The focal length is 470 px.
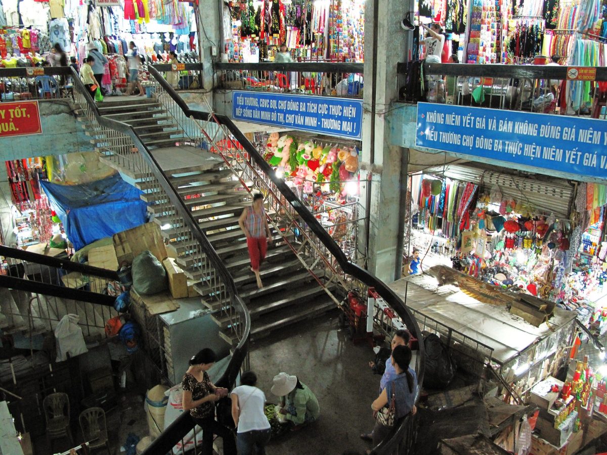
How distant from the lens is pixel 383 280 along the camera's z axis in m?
10.4

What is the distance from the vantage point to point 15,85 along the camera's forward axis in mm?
13188

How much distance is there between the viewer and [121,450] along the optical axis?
919 centimetres

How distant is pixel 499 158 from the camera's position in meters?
7.37

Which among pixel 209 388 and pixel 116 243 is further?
pixel 116 243

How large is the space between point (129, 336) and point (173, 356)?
211 centimetres

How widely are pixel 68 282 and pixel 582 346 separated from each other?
12.9 meters

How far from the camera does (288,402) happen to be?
6.09 meters

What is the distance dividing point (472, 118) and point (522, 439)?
16.3 feet

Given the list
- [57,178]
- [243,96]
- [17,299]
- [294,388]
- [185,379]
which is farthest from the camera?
[57,178]

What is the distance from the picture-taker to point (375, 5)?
8844 mm

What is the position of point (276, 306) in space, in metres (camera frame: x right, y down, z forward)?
(-0.48, 1.41, 8.42)

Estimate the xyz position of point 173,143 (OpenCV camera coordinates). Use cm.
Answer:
(-338, -217, 1228)

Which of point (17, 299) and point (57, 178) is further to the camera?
point (57, 178)

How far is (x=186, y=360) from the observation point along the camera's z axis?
8617 mm

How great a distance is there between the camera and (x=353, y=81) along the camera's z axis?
10.5 metres

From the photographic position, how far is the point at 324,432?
243 inches

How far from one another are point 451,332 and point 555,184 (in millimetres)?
4257

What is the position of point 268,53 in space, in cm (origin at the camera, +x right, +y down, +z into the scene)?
(-121, -599, 1633)

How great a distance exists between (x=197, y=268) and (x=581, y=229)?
7.83 metres

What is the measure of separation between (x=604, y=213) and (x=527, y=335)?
4.66m

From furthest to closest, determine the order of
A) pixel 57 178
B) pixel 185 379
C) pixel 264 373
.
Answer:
1. pixel 57 178
2. pixel 264 373
3. pixel 185 379

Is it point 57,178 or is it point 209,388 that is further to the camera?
point 57,178
